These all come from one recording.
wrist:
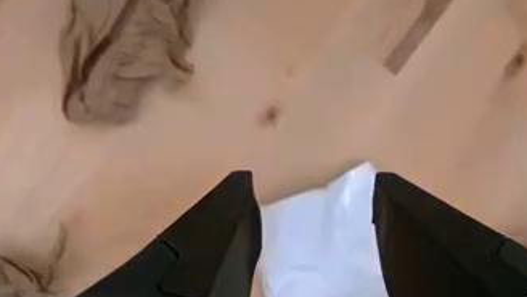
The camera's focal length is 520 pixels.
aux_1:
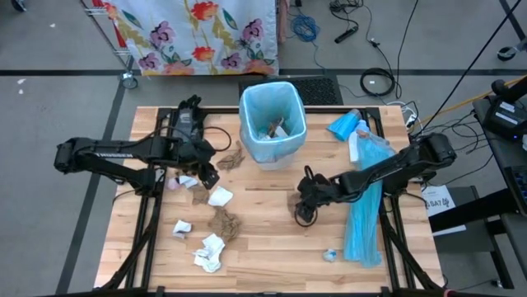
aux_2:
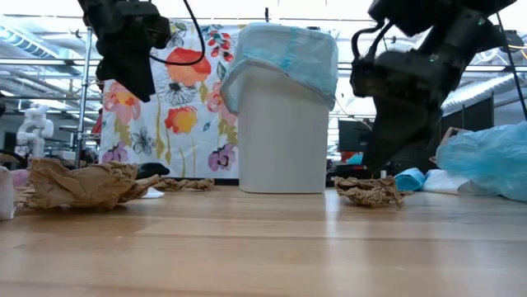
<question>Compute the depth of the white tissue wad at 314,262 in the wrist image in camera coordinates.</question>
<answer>25.1cm</answer>
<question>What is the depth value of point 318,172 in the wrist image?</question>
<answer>26.1cm</answer>
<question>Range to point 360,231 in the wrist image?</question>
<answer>25.7cm</answer>
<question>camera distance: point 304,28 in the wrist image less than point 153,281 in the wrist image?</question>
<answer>no</answer>
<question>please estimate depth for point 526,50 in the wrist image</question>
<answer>28.4cm</answer>
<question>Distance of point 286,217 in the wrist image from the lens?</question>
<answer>25.0cm</answer>
